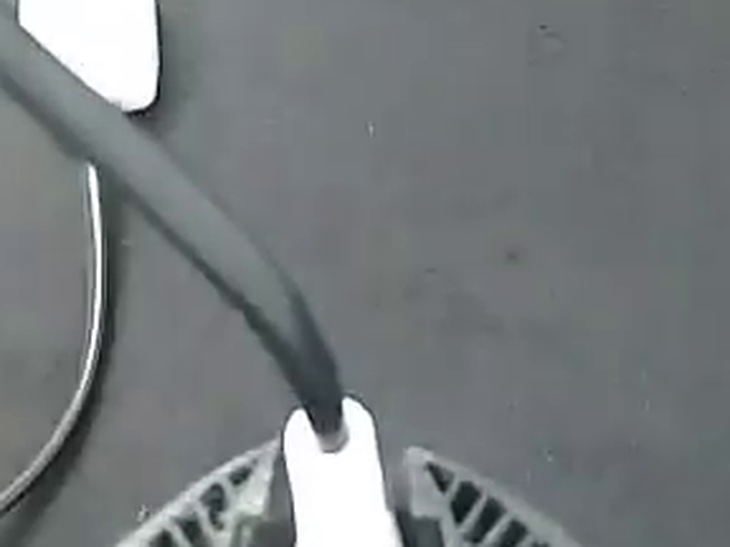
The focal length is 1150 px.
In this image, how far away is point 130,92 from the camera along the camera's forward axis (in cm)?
27.7

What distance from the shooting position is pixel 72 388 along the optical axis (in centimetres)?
23.5

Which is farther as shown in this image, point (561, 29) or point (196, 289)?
point (561, 29)

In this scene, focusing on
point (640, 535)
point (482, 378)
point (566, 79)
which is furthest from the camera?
point (566, 79)

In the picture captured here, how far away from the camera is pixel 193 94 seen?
0.290 metres

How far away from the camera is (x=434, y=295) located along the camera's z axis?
9.28 inches

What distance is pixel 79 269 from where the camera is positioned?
0.256 metres

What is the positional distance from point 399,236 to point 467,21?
0.243ft

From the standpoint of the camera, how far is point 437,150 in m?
0.264

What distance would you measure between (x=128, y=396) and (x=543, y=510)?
0.282ft

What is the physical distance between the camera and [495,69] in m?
0.279

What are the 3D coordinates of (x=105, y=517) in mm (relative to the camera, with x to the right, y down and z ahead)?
(-48, 45, 212)

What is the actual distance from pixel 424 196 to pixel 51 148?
94mm

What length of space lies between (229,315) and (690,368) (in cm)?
9.4

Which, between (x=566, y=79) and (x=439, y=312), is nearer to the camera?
(x=439, y=312)

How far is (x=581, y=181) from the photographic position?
250mm

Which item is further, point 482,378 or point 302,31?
point 302,31

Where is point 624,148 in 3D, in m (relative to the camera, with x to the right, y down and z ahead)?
(0.058, -0.028, 0.255)

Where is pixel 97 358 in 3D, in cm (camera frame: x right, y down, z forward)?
(-5.4, 1.7, 23.7)

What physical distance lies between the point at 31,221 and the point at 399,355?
9.6cm

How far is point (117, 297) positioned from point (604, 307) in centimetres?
10.3

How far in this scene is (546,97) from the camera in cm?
27.0

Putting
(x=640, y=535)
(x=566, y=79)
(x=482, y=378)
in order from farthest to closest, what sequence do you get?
(x=566, y=79) → (x=482, y=378) → (x=640, y=535)
